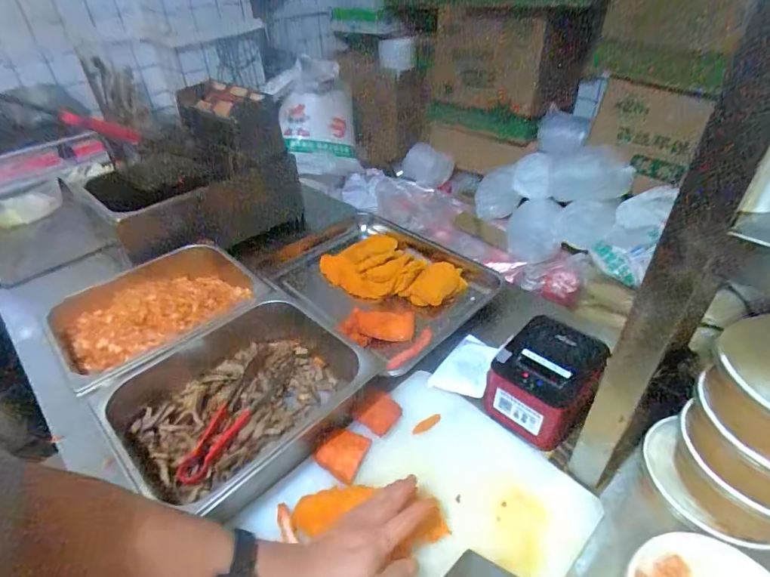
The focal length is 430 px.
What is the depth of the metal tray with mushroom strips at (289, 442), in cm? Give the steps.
Opposite edges: (137, 485), (332, 331)
Physical size ≈ 37.7 cm
Size in pixels = sqrt((332 - 137)^2 + (485 - 331)^2) = 248 px
Depth = focal length * physical size / size in pixels = 430 * 37.7 / 248 = 65.4 cm
